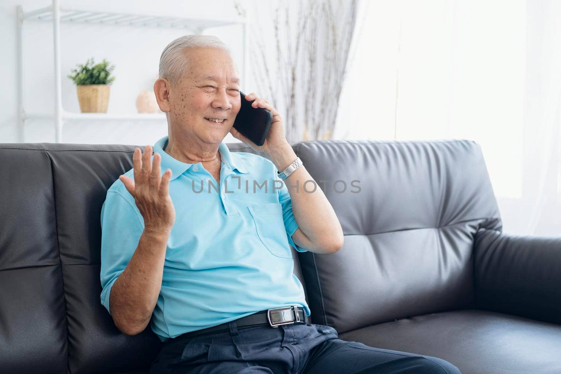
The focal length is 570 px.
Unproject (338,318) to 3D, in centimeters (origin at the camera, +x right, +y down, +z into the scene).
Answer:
(17, 38, 166)

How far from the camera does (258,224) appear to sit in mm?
1444

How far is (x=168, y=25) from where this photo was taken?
3188 mm

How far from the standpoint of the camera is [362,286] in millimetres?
1708

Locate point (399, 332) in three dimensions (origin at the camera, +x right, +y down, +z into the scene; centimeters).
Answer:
(34, 42, 163)

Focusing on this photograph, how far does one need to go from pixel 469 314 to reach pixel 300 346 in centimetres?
74

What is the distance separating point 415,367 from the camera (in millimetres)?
1213

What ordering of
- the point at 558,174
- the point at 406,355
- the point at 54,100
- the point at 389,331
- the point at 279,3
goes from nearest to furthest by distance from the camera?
the point at 406,355
the point at 389,331
the point at 558,174
the point at 54,100
the point at 279,3

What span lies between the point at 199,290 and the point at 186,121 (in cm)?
42

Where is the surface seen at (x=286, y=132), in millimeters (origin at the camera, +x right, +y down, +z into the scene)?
(38, -352, 3654)

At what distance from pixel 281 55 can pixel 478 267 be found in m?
2.12

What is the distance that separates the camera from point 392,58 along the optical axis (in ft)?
10.9

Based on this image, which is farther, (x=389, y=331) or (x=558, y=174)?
(x=558, y=174)

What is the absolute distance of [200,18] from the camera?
116 inches

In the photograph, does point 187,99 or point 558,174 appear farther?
point 558,174

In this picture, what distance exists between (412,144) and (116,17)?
1.75m

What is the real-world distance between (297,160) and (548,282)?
0.89 m

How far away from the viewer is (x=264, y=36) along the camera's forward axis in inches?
141

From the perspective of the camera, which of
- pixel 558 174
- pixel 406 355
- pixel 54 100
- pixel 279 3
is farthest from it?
pixel 279 3

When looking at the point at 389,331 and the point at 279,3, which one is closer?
the point at 389,331

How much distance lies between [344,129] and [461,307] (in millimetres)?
2010

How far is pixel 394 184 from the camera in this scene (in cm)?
190

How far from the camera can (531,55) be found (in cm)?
241
